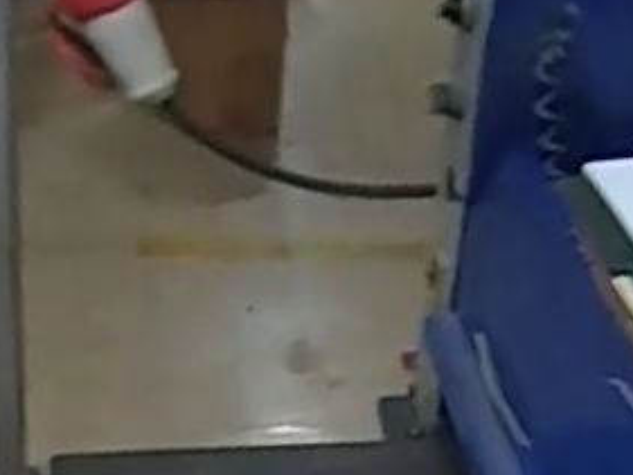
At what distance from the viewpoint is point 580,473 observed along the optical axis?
770mm

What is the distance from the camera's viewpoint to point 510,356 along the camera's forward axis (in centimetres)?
90.8

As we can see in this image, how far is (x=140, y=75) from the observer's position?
1.125 m

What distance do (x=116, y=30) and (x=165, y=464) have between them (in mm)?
357

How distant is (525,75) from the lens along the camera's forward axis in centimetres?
99.8

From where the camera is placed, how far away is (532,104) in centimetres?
98.0

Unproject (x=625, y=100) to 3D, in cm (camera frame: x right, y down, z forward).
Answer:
(23.7, -10.6, 97.7)

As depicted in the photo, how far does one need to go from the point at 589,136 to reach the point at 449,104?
0.124 meters

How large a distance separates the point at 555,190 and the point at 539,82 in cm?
11.2

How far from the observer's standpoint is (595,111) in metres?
0.982

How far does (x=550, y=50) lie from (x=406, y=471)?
367 mm

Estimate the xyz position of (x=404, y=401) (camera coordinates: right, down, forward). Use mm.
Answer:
(80, 150, 1173)

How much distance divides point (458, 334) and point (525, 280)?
0.106 metres

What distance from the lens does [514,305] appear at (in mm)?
918

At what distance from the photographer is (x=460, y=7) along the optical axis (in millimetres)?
1014

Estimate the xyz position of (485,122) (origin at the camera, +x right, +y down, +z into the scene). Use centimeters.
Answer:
(13.7, -9.3, 104.1)

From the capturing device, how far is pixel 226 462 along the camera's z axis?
1.060m
